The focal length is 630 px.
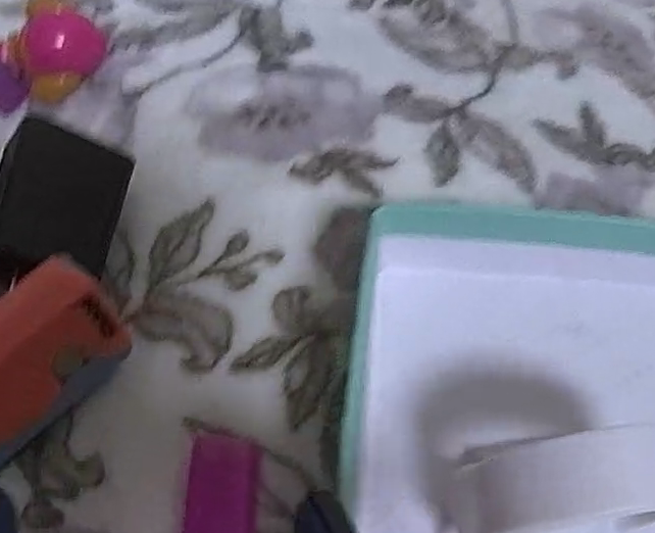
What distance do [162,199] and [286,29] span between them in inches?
4.12

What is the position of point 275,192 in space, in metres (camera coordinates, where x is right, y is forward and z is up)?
(-0.018, 0.221, 0.026)

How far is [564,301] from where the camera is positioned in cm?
19.6

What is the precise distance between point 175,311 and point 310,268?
0.151 feet

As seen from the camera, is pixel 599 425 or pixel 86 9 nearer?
pixel 599 425

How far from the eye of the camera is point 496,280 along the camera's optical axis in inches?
7.85

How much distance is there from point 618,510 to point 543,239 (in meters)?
0.089

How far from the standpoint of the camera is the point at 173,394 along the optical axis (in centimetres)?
18.2

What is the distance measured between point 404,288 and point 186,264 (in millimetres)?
72

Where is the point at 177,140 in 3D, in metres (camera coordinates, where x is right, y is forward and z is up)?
(-0.057, 0.236, 0.049)

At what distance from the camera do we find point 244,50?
10.36 inches

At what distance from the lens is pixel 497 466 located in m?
0.136

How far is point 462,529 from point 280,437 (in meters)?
0.059

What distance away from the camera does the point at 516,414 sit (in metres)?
0.177

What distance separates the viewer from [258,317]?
19.6 cm

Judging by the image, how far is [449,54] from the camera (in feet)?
0.841

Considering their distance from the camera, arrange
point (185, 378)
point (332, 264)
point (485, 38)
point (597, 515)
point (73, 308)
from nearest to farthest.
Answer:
point (597, 515)
point (73, 308)
point (185, 378)
point (332, 264)
point (485, 38)

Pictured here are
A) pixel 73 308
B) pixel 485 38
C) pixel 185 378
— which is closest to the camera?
pixel 73 308

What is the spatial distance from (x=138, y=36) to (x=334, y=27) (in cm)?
9.0

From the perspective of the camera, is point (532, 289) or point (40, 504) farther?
point (532, 289)

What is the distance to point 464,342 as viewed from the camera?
0.619 ft

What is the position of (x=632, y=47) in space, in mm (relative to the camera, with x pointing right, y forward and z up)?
(155, 270, 107)
